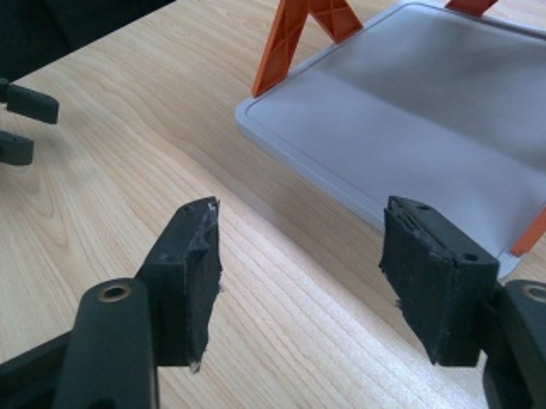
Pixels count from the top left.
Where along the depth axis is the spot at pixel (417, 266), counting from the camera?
83 mm
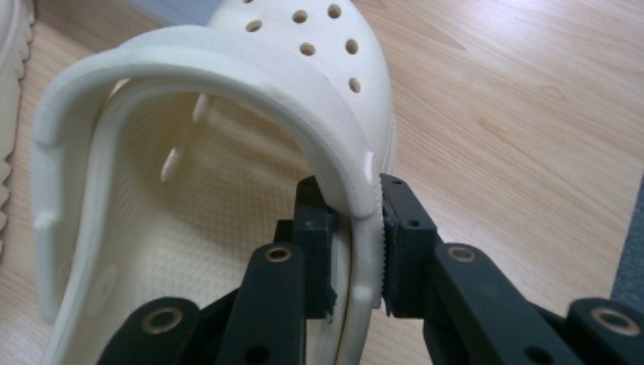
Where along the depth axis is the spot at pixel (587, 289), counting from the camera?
204 mm
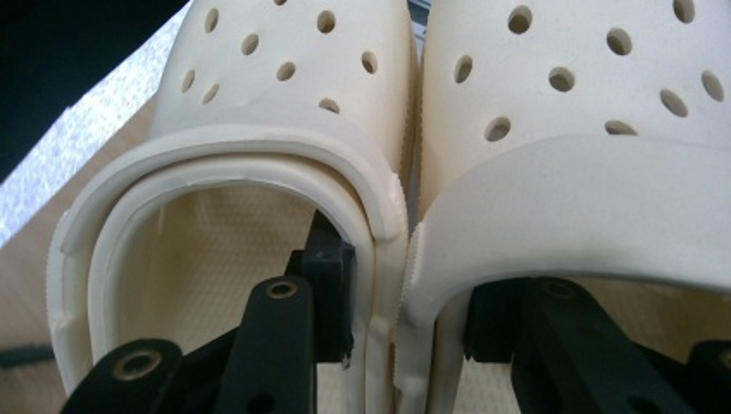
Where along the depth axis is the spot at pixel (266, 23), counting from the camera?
95 mm
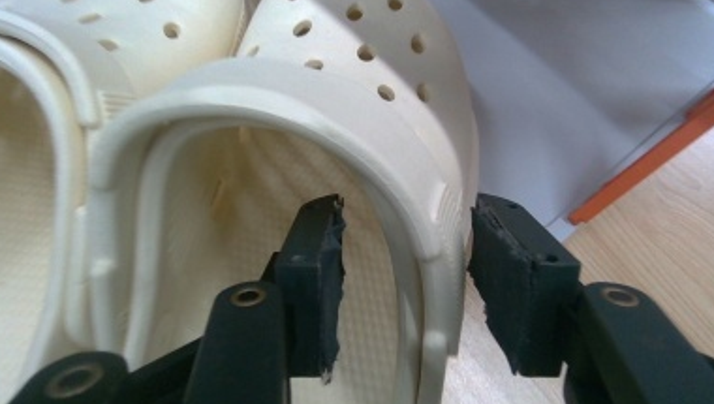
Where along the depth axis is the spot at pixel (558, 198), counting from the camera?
198 mm
